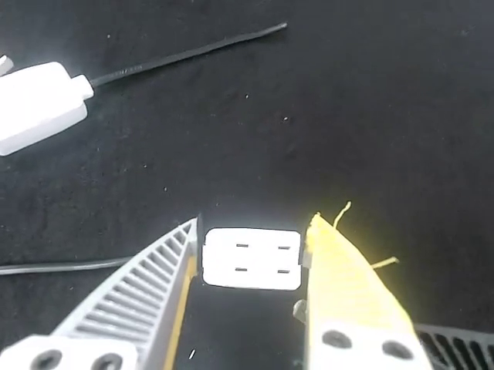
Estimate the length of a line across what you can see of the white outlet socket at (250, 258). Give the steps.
Actual span ≈ 3.0 cm
Endpoints: (250, 288), (252, 228)
Apparent span = sqrt((252 - 250)^2 + (288 - 228)^2) = 60 px
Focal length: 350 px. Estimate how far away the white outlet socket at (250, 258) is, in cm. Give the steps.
Depth = focal length * actual span / apparent span = 350 * 3.0 / 60 = 17.5 cm
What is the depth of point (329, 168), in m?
0.226
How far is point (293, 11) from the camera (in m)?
0.255
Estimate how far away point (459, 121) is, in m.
0.259
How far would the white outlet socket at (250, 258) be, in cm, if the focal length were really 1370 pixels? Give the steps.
Depth = focal length * actual span / apparent span = 1370 * 3.0 / 60 = 68.5 cm
